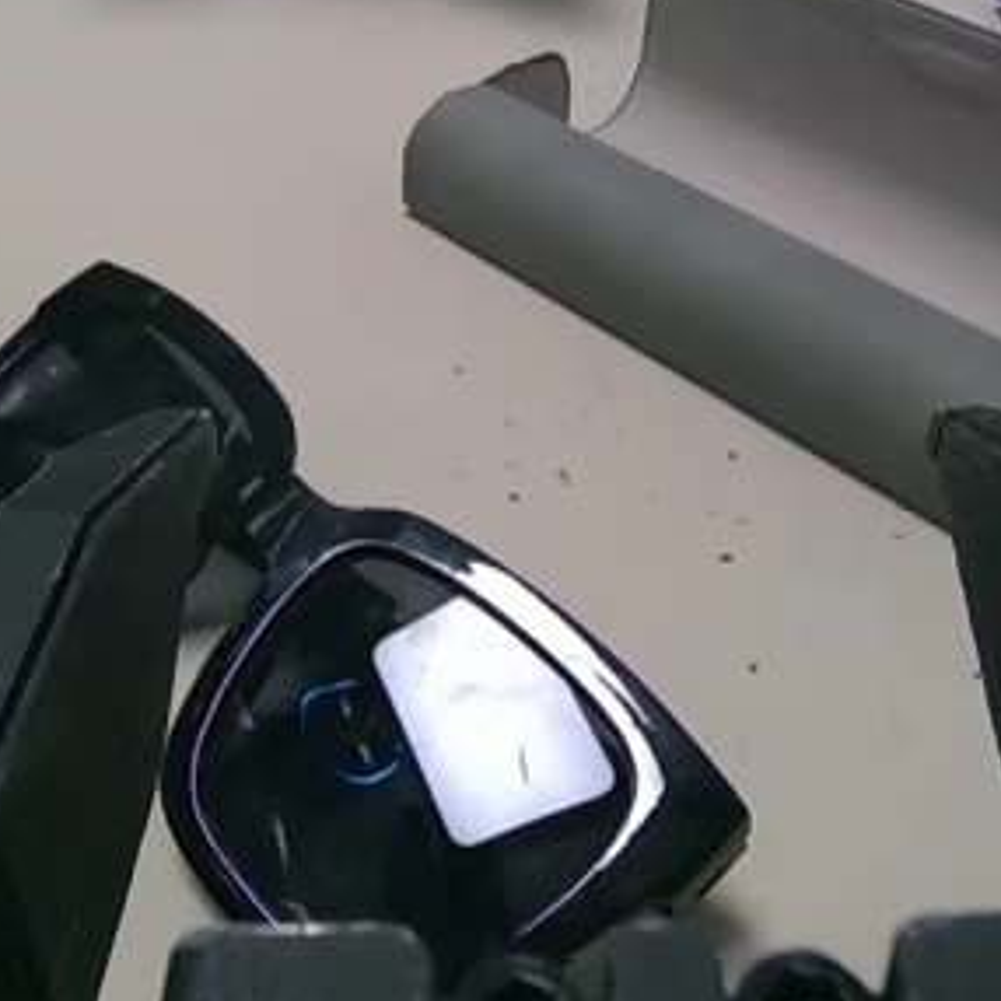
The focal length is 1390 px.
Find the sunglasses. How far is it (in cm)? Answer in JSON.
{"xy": [348, 663], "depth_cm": 17.0}
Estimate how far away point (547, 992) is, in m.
0.063
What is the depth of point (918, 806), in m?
0.184
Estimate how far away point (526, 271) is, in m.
0.276
